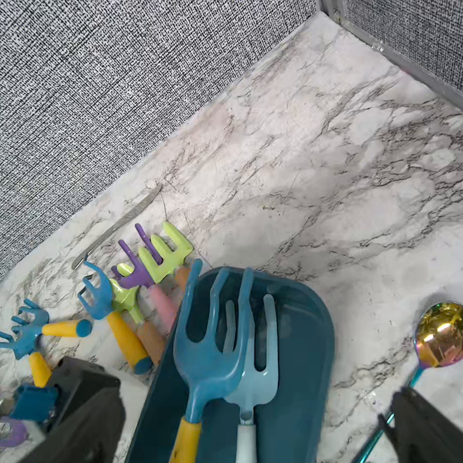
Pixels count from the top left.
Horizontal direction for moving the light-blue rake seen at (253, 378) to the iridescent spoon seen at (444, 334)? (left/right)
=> Right.
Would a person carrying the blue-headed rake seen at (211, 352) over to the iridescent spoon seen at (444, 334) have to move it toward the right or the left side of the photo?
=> Right.
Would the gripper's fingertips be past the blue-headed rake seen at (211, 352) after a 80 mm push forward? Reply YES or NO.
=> NO.
